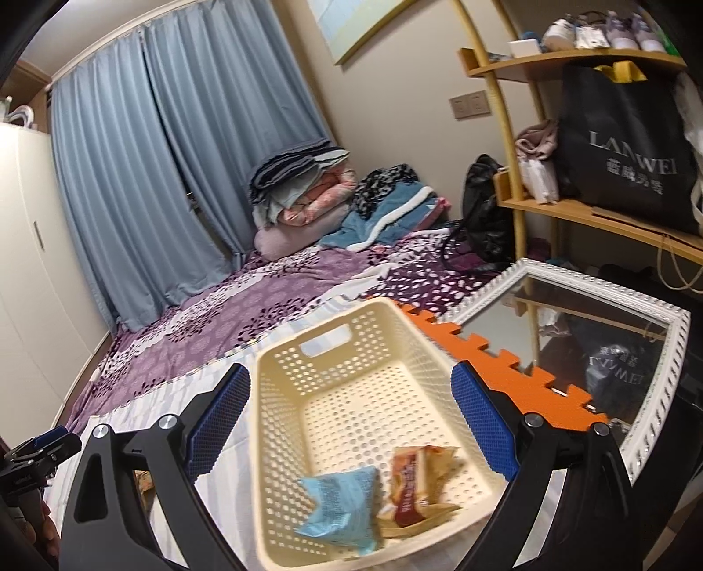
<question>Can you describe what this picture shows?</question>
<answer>It shows a bedroom where gripper jaws with blue pads are held over a cream basket containing two small packets, with a bed, blue curtains and a shelf behind.</answer>
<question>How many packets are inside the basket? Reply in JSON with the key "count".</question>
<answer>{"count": 2}</answer>
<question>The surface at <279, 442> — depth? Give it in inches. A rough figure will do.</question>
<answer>10 inches</answer>
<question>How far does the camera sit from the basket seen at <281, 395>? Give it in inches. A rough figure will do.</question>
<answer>13 inches</answer>
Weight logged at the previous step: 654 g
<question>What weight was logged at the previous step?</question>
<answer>654 g</answer>
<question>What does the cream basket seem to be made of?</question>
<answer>It seems to be made of plastic.</answer>
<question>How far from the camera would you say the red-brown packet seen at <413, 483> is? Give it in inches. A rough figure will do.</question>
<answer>7 inches</answer>
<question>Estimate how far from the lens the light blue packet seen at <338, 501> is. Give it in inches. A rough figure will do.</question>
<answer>7 inches</answer>
